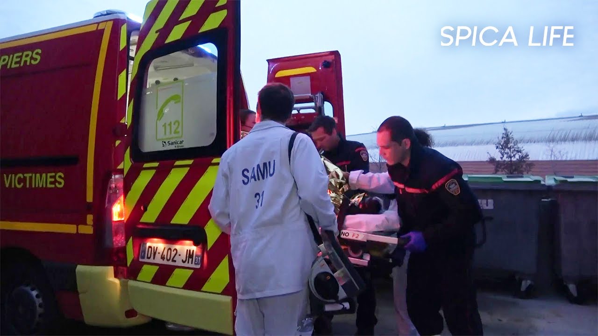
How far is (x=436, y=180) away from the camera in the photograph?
2.76m

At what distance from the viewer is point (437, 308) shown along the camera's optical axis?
2.94 m

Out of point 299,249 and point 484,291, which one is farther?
point 484,291

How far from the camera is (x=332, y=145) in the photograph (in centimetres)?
414

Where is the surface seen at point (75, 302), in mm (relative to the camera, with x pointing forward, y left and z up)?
(3117, 1464, -881)

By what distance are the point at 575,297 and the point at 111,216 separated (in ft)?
15.6

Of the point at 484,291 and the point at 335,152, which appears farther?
the point at 484,291

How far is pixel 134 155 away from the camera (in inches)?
120

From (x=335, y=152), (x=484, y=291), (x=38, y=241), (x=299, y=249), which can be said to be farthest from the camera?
(x=484, y=291)

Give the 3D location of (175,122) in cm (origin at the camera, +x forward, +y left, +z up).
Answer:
(288, 75, 28)

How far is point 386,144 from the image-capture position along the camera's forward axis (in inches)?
115

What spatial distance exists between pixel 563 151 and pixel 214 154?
11.3 meters

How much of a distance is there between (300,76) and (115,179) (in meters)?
2.68

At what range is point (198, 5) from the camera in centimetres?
277

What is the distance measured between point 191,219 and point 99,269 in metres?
0.79

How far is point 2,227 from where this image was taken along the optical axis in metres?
3.48

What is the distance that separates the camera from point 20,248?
135 inches

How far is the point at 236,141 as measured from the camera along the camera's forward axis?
8.58 feet

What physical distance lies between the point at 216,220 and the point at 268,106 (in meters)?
0.60

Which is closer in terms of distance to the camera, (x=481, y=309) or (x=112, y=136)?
(x=112, y=136)

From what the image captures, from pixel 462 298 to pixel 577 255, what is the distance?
10.4 ft

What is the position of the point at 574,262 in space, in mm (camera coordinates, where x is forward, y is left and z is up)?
(5145, -2988, -1025)

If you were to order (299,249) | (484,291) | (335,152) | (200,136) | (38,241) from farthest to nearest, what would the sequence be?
(484,291) > (335,152) > (38,241) > (200,136) > (299,249)
